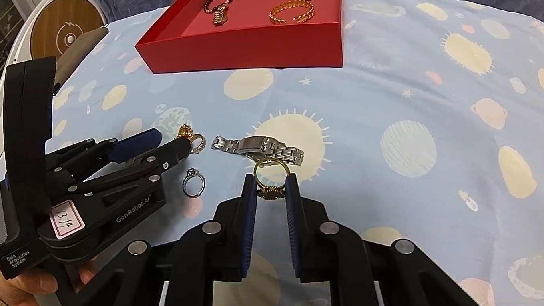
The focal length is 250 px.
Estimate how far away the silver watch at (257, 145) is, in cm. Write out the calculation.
Actual size ≈ 2.0 cm
Opposite edges: (256, 161), (259, 135)
Apparent size = √((259 - 256)² + (161 - 135)²) = 26 px
Depth = focal length · actual size / apparent size = 250 · 2.0 / 26 = 19.2 cm
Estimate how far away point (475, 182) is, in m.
0.128
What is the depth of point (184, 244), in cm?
6.8
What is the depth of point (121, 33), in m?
0.432
